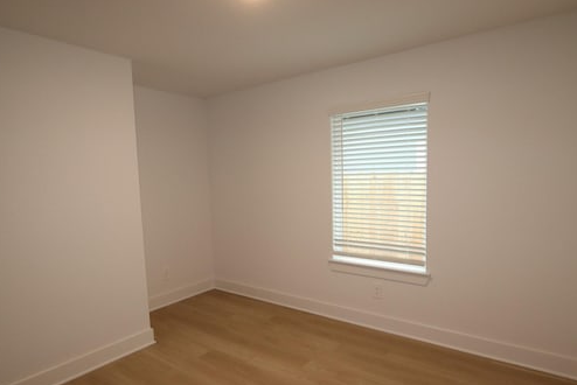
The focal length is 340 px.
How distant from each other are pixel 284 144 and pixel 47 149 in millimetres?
2111

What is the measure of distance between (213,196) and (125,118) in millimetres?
1755

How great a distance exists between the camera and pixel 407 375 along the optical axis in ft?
7.84

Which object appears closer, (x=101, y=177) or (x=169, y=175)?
(x=101, y=177)

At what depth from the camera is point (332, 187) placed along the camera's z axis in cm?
336

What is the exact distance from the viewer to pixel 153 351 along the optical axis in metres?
2.75

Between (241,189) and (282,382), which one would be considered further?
(241,189)

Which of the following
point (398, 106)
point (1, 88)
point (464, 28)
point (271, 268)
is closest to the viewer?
point (1, 88)

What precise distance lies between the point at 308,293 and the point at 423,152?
1.78 metres

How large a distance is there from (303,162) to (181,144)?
4.97 ft

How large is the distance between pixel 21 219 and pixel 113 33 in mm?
1386

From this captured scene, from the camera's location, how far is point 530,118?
243 cm

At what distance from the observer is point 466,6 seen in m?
2.17

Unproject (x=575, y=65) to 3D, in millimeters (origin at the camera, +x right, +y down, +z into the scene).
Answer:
(1785, -785, 2290)

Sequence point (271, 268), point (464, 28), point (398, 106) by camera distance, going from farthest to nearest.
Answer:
point (271, 268) → point (398, 106) → point (464, 28)

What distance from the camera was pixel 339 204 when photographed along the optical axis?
11.0 ft

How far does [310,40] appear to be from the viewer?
2.60 metres

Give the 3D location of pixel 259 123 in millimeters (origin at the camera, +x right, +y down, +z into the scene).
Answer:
(-324, -758, 3831)

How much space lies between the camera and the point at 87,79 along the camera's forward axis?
255 cm

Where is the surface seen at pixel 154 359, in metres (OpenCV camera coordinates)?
(-1.07, 1.33, 2.63)

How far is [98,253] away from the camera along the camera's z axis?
8.47ft

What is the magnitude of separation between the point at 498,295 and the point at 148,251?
3271 mm
